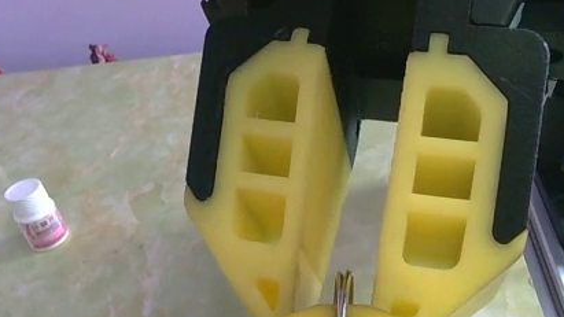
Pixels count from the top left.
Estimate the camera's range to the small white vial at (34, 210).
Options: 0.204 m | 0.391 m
0.391 m

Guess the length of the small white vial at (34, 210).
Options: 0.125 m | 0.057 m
0.057 m

